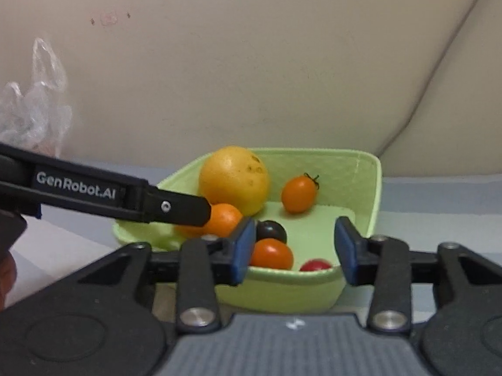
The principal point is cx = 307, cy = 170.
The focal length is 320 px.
Suppose the camera sits at the origin with axes x right, y down, z forward. Where, in cm, is the big yellow citrus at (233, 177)?
Answer:
(-5.0, 2.5, 26.8)
